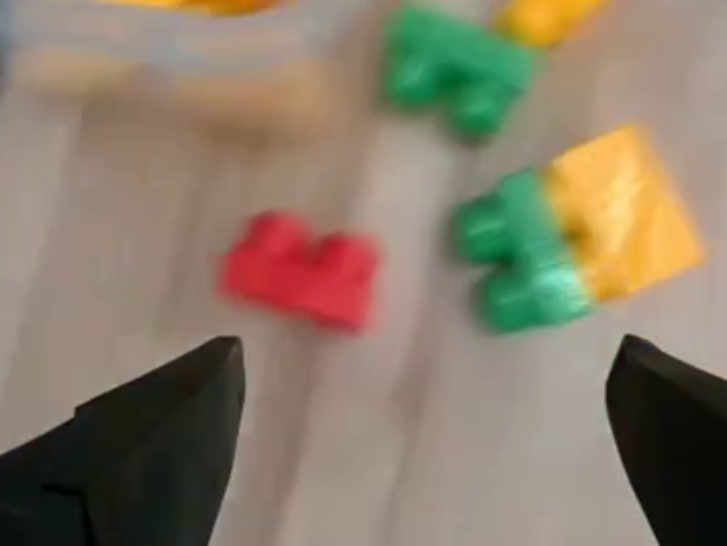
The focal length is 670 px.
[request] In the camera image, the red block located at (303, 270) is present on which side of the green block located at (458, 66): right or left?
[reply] Left.
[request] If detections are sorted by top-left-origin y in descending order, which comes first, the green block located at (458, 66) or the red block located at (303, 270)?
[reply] The red block.
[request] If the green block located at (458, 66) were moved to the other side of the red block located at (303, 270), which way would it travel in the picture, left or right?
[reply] Left.
